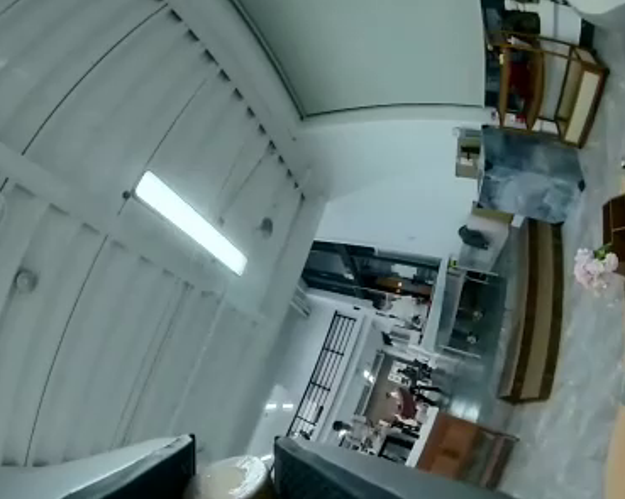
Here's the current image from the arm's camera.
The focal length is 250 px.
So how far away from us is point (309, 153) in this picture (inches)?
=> ~125.6 in.
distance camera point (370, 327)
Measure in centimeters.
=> ~633.6 cm.
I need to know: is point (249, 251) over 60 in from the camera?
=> Yes.
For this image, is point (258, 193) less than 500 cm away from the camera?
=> Yes.
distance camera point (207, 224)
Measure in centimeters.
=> ~176.7 cm.
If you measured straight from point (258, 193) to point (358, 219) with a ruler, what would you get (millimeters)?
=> ~1778 mm.
